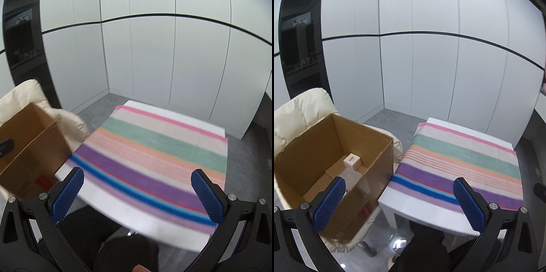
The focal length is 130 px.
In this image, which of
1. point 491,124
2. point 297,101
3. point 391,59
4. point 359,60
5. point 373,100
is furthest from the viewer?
point 373,100

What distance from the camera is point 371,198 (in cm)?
30.7

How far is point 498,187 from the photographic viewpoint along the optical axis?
0.382 meters

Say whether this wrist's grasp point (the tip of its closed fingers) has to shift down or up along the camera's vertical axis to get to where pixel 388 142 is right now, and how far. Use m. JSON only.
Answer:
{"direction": "up", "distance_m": 0.024}

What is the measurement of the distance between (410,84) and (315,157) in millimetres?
1267

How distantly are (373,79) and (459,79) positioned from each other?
0.956 m

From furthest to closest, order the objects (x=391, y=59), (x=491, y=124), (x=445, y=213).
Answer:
(x=391, y=59), (x=491, y=124), (x=445, y=213)

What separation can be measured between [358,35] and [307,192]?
1.362 meters

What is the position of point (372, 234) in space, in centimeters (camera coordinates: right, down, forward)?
(-21.2, 59.5, 58.8)

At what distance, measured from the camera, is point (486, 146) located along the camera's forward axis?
0.558 m

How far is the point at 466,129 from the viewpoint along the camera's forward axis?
65.9 centimetres

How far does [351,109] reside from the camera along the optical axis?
1.250 m

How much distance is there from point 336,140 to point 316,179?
0.187 m

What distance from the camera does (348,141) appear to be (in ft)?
1.476

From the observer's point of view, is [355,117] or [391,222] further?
[355,117]

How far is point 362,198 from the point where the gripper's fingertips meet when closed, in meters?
0.195

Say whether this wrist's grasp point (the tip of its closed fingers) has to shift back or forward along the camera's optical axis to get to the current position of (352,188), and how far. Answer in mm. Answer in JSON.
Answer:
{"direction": "forward", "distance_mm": 78}

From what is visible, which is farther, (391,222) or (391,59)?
(391,59)

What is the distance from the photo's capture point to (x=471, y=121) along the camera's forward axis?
1.275 m

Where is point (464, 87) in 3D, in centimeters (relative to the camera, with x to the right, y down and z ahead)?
(54.1, -47.3, 111.9)

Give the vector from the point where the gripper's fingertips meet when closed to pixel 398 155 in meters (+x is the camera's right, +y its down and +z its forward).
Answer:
(-0.033, 0.039, 0.378)

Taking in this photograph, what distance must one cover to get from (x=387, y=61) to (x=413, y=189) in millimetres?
1440

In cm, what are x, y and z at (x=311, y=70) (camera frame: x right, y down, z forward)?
(-75.4, -53.6, 69.3)

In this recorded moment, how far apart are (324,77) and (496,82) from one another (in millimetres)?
1514

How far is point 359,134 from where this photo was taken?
0.391 meters

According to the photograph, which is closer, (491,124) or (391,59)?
(491,124)

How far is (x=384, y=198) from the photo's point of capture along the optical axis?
1.167ft
